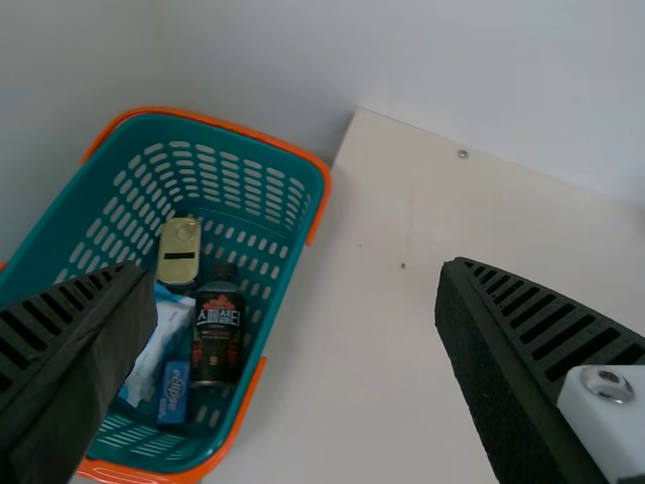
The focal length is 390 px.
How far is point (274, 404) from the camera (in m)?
0.402
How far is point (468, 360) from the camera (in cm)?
9.5
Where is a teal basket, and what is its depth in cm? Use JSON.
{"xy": [159, 165], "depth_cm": 54.1}
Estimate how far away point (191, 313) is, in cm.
54.0
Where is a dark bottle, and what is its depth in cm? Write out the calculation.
Position in the image: (220, 305)
Edges: (215, 385), (222, 262)
Span in pixels = √((222 − 215)² + (385 − 262)²) = 123 px
Physical span ≈ 16.4 cm
Distance from the camera = focal length × physical span ÷ span in pixels = 390 × 16.4 ÷ 123 = 52.0 cm
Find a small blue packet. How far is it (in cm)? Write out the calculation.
Position in the image: (173, 402)
Edges: (171, 423), (177, 361)
Span in pixels = √((177 − 171)² + (423 − 361)²) = 62 px
Physical span ≈ 7.4 cm
Distance from the camera = focal length × physical span ÷ span in pixels = 390 × 7.4 ÷ 62 = 46.5 cm
